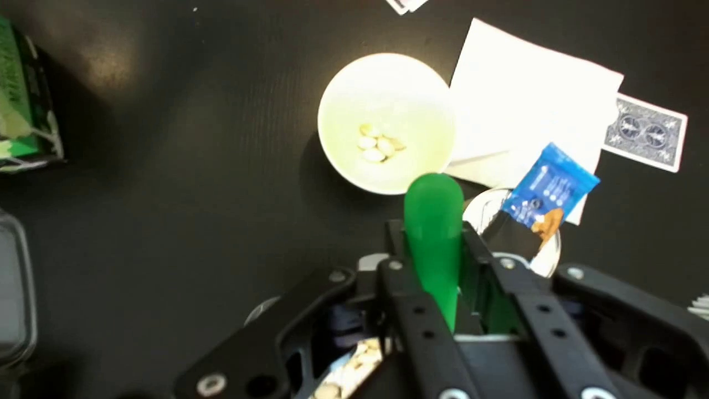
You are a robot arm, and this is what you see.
(1) Please report the distance between the lens and the green spoon seen at (433, 205).
Solution: The camera sees the green spoon seen at (433, 205) at a depth of 14.7 centimetres.
(2) Between the point at (694, 347) and the point at (86, 330), which is further from where the shot was taken?
Solution: In terms of distance to the camera, between the point at (86, 330) and the point at (694, 347) the larger belongs to the point at (86, 330).
(3) How far from the camera would you say the blue packet seen at (551, 185) is?
Solution: The distance between the lens and the blue packet seen at (551, 185) is 31.9 centimetres.
(4) Quick one: depth of the cream bowl seen at (387, 95)?
Solution: Seen from the camera, the cream bowl seen at (387, 95) lies at a depth of 35.7 centimetres.
(5) Which has the larger distance to the camera, the point at (539, 277) or the point at (91, 362)?
Solution: Between the point at (539, 277) and the point at (91, 362), the object deeper in the scene is the point at (91, 362).
(6) What is the direct line distance between the green spoon seen at (433, 205) and the cream bowl seen at (387, 95)?
Solution: distance from the green spoon seen at (433, 205) to the cream bowl seen at (387, 95) is roughly 23.0 centimetres
